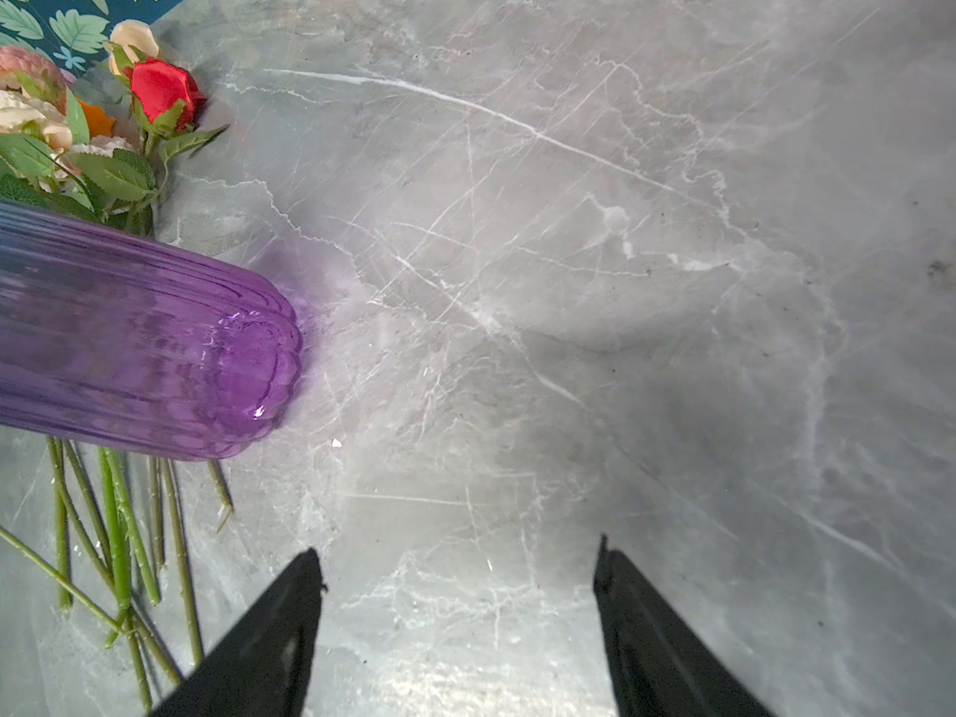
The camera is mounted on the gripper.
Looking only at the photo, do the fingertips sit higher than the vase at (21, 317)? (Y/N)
N

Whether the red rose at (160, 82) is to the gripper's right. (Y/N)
N

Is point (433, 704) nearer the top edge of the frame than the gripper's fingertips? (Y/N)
N

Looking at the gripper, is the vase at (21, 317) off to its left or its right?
left

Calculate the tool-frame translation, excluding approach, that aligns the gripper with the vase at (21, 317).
0.153 meters left; 0.028 meters up

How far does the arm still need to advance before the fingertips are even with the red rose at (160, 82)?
0.343 meters

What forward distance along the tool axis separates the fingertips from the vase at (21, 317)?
0.073 meters

